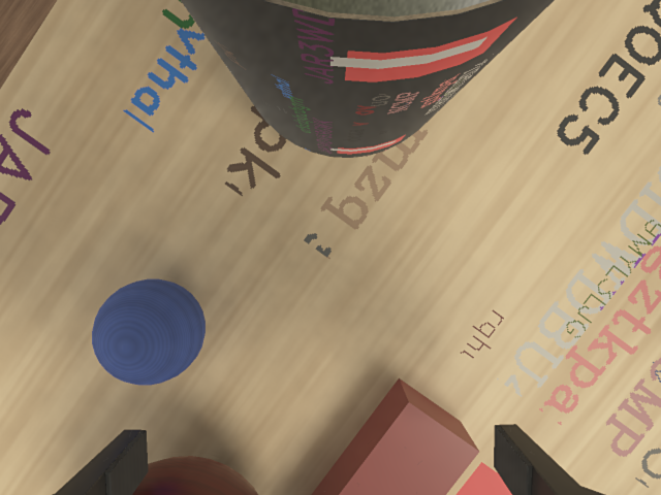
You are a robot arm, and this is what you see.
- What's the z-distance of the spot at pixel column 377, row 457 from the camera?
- Approximately 0.134 meters.
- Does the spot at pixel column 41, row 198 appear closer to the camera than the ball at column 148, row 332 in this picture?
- No.
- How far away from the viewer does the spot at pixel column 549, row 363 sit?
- Approximately 0.152 meters.
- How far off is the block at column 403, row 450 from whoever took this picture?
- Approximately 0.134 meters.
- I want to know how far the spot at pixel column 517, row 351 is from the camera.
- Approximately 0.152 meters.
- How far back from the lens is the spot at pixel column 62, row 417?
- Approximately 0.154 meters.
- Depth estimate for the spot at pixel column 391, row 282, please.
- Approximately 0.150 meters.
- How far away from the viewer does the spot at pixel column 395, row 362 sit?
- Approximately 0.152 meters.
